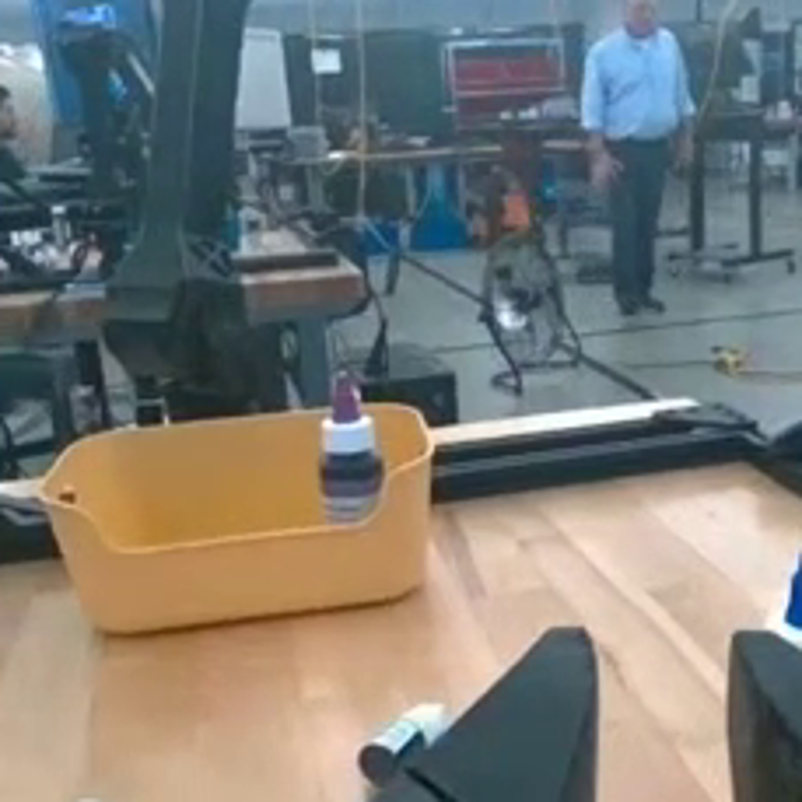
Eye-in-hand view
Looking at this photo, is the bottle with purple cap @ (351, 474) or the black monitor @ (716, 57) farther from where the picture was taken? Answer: the black monitor
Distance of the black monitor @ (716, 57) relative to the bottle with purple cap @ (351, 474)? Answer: 178.4 in
